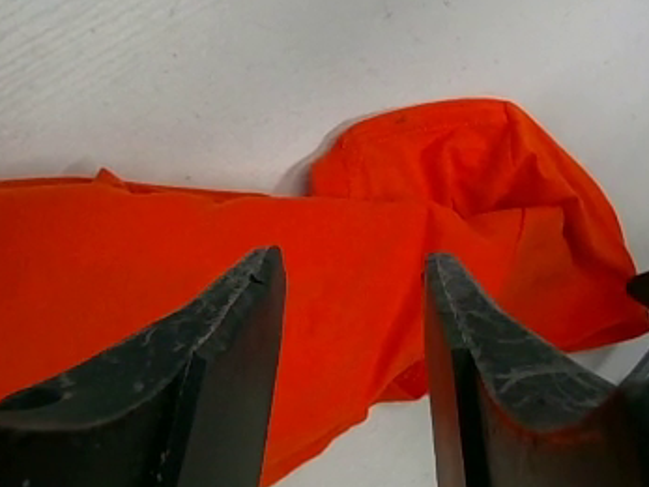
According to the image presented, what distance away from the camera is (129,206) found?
0.990ft

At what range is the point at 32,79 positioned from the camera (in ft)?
1.066

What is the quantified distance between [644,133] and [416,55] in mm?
193

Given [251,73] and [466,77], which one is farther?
[466,77]

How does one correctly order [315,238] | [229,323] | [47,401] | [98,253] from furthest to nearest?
[315,238] > [98,253] > [229,323] > [47,401]

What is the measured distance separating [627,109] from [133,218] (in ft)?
1.134

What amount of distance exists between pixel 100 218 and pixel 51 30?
3.68 inches

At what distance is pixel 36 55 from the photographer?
324mm

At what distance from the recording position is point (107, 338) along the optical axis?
0.306 metres

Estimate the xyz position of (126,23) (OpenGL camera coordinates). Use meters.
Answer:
(-0.091, 0.102, -0.339)

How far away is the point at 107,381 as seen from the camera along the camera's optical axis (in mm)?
86

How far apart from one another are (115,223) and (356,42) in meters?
0.168

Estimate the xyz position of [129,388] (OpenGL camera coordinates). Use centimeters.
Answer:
(-2.1, -1.6, -8.3)

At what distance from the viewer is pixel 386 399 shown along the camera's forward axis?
41.2cm

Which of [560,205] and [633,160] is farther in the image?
[633,160]

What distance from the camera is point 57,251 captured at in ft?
0.966

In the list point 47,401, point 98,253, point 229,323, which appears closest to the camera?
point 47,401

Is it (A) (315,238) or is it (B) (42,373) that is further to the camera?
(A) (315,238)

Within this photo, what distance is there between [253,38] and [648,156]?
0.968 feet

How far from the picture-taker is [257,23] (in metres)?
0.365

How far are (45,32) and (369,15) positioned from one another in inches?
6.48

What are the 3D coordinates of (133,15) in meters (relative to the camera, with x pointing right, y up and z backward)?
(-0.088, 0.106, -0.340)

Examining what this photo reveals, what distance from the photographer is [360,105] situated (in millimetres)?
395
